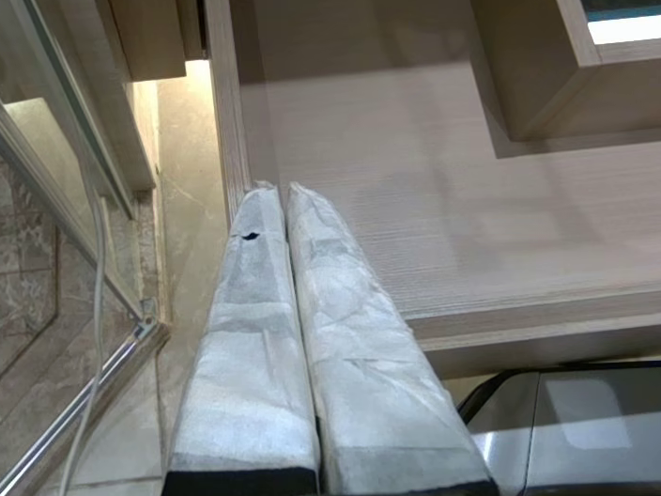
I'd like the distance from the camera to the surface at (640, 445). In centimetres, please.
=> 52.1cm.
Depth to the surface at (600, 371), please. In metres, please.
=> 0.532m.
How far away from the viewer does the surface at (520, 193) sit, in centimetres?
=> 55.5cm.
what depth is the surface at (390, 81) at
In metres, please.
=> 0.573m.
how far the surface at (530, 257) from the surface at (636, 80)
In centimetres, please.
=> 15.5cm.
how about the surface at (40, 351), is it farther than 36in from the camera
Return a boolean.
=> False
